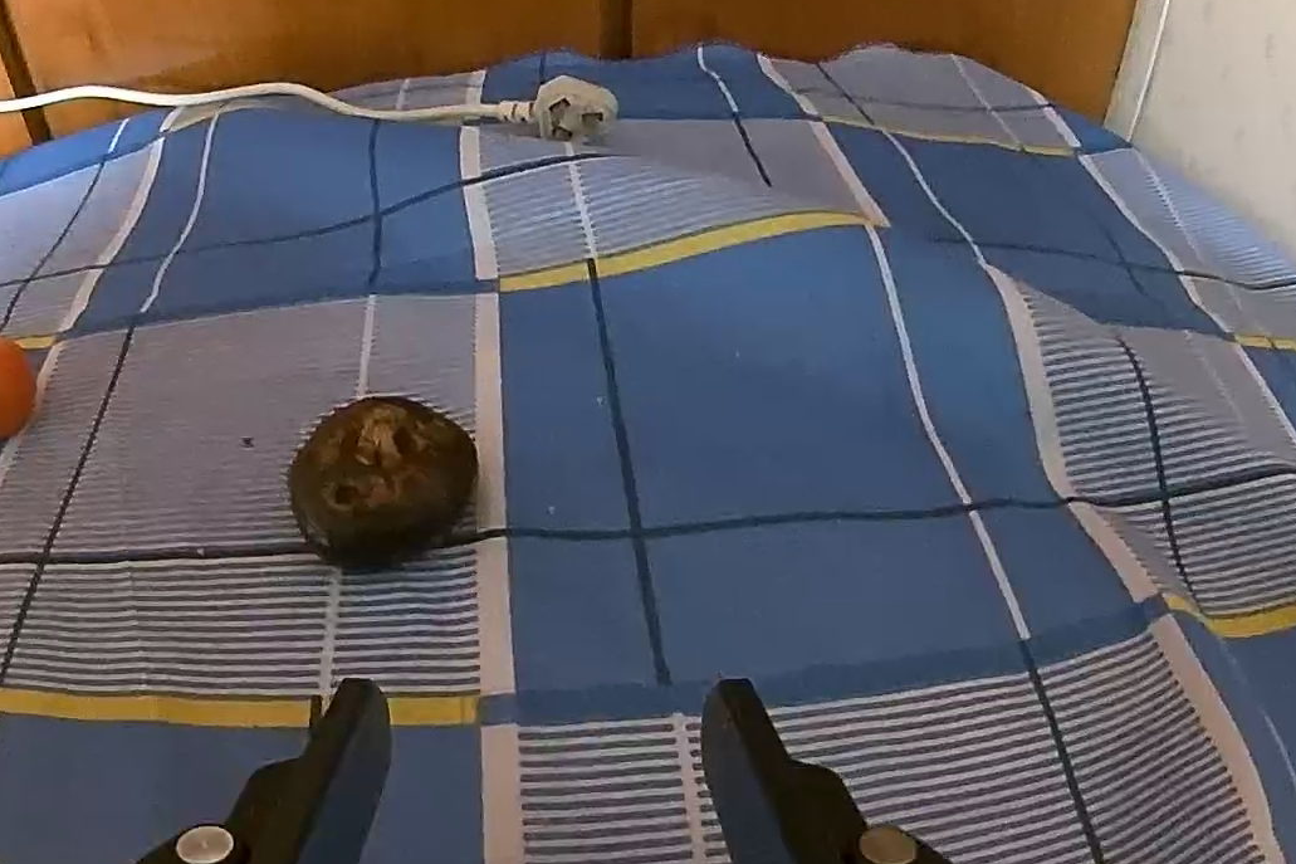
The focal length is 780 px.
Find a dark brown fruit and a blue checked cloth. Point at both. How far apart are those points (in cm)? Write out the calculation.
Dark brown fruit: at (382, 477), depth: about 18.0 cm
Blue checked cloth: at (864, 386), depth: about 22.3 cm
Gap across the image: about 14.0 cm
Depth gap = 22.3 - 18.0 = 4.3 cm
Distance = sqrt(gap across the image^2 + depth gap^2) = sqrt(14.0^2 + 4.3^2) = 14.6 cm
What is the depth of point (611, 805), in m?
0.15
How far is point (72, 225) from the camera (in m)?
0.32
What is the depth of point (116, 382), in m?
0.24
